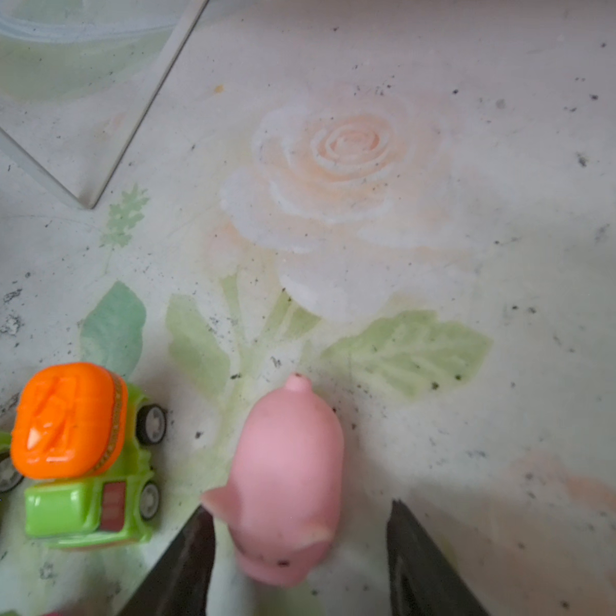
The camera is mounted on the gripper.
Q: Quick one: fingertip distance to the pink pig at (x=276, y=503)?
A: Around 1.5 centimetres, I'd say.
